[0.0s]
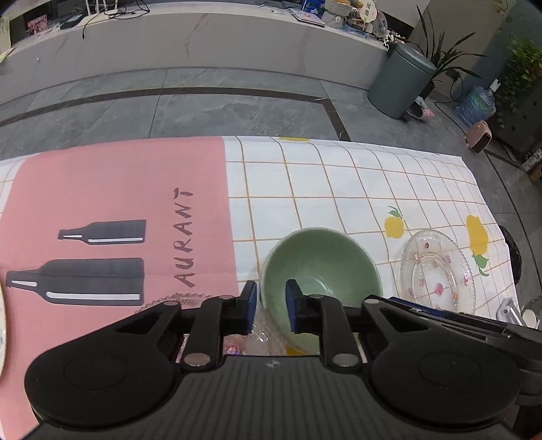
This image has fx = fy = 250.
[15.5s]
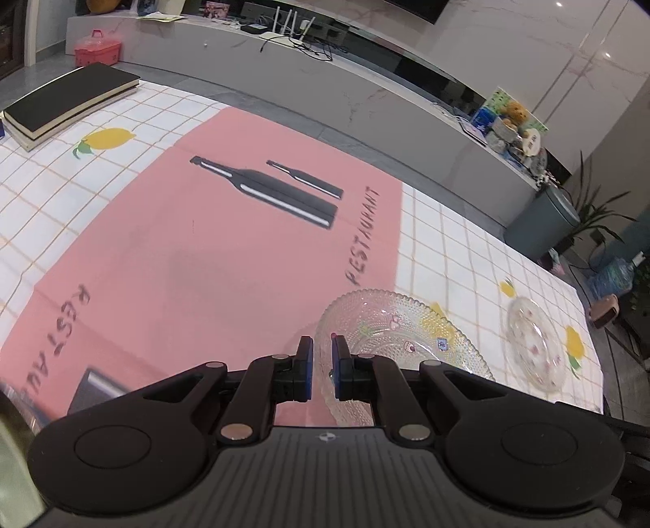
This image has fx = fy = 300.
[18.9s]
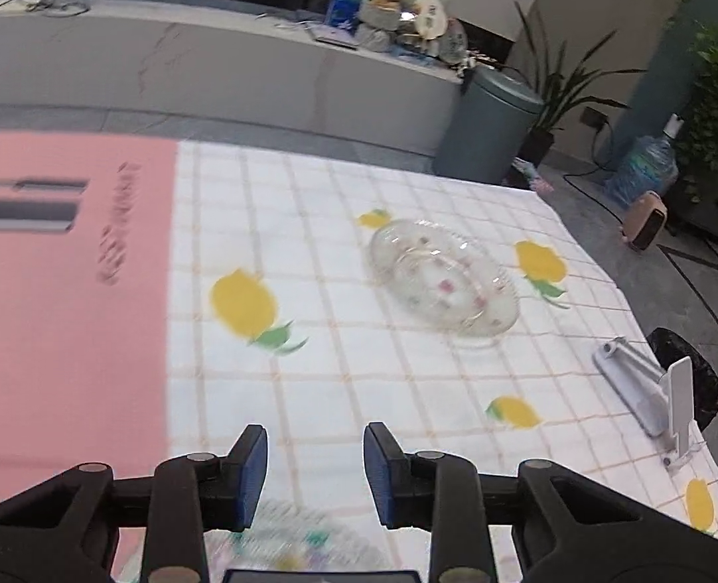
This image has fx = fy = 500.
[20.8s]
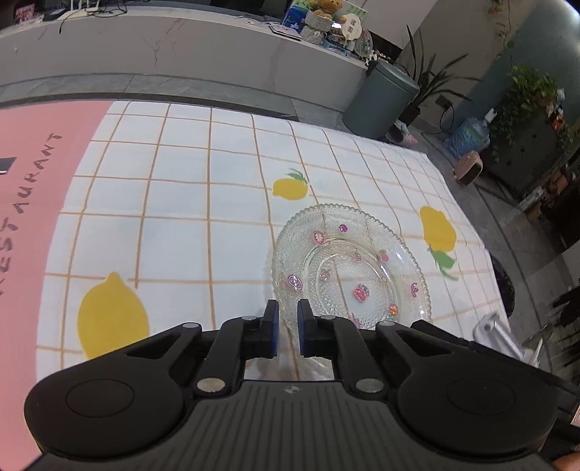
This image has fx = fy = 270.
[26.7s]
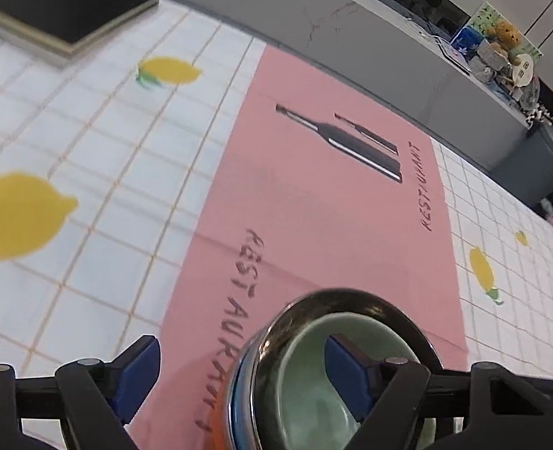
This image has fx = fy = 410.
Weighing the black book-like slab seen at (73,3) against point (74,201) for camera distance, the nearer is point (74,201).
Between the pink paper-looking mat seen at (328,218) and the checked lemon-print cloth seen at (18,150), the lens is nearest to the checked lemon-print cloth.
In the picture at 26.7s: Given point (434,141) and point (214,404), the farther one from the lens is point (434,141).
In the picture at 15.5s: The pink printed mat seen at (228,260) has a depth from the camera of 257mm.
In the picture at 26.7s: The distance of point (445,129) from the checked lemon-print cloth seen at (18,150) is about 1752mm.
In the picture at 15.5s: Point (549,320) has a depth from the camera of 411mm.
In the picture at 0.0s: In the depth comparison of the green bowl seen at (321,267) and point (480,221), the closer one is the green bowl seen at (321,267).
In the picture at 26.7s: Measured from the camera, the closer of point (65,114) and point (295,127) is point (65,114).
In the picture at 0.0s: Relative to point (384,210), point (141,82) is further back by 628mm.
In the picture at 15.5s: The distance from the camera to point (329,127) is 1381mm.
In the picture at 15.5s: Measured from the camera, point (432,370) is 92mm away.
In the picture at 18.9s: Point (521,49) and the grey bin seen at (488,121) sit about 626mm from each other.
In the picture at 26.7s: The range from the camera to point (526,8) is 1432mm.
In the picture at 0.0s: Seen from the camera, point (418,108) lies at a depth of 1248mm.
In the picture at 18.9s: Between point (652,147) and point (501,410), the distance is 2368mm.
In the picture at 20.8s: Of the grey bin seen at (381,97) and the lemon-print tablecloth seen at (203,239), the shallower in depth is the lemon-print tablecloth.
